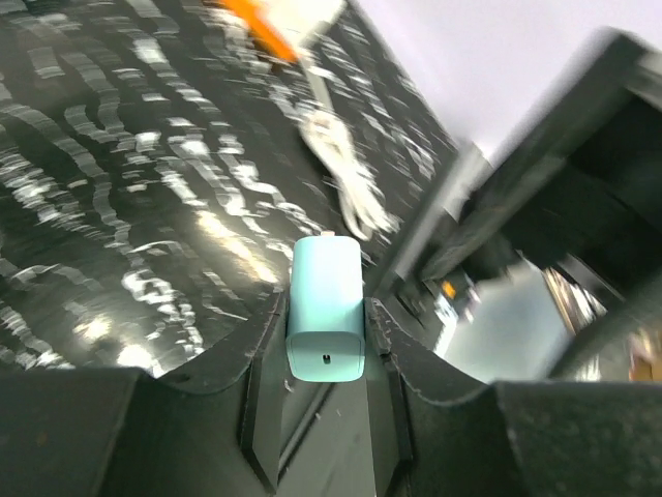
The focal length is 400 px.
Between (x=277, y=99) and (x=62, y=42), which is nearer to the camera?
(x=62, y=42)

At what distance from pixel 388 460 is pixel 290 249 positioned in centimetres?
40.8

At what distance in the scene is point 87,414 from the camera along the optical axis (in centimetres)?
3.2

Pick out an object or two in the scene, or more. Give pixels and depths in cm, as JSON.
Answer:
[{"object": "plug", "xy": [327, 309], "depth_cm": 13.1}]

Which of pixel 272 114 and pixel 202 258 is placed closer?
pixel 202 258

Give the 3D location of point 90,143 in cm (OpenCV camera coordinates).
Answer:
(-22.2, -10.0, 36.7)

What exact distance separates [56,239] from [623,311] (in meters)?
0.391

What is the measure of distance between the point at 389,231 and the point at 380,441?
1.674 ft

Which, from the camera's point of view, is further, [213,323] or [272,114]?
[272,114]

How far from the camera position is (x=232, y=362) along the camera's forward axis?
82 mm

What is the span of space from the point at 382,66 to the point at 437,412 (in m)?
0.707

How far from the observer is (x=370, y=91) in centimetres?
63.5

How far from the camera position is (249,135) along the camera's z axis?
1.559 ft

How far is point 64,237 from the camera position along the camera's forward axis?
337 millimetres

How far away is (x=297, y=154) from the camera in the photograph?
513 millimetres

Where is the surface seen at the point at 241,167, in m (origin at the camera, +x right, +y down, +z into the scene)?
(-0.104, -0.097, 0.459)

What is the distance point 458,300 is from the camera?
2.118 feet

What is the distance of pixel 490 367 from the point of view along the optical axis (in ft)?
2.161
